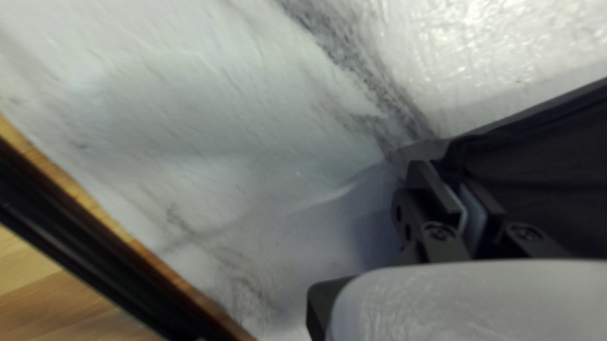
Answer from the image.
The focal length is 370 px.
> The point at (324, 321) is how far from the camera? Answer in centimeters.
9.2 cm
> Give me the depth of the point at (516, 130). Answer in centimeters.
16.6 cm
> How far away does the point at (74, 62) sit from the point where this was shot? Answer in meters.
0.128 m
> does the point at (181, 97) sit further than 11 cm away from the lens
yes
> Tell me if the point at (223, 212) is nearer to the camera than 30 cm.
yes
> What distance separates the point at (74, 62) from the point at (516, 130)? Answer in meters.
0.178 m
